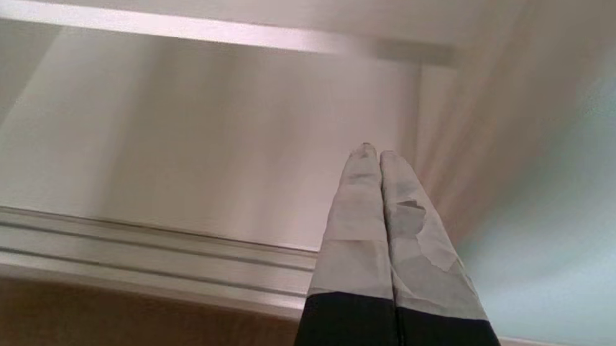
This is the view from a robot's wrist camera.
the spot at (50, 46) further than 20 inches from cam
Yes.
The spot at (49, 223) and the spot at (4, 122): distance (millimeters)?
241 millimeters.
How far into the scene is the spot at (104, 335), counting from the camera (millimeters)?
677 millimeters.
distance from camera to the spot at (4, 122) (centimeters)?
78.9 centimeters.
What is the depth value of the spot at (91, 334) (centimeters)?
67.9 centimeters.
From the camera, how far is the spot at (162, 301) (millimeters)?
699 millimeters.
